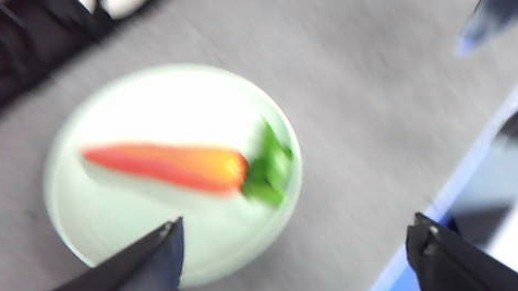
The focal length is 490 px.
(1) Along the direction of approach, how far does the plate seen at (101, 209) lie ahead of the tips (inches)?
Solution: 9.8
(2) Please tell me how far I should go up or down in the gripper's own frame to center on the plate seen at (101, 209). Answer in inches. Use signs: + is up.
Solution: -5.3
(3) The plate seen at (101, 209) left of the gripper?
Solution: yes
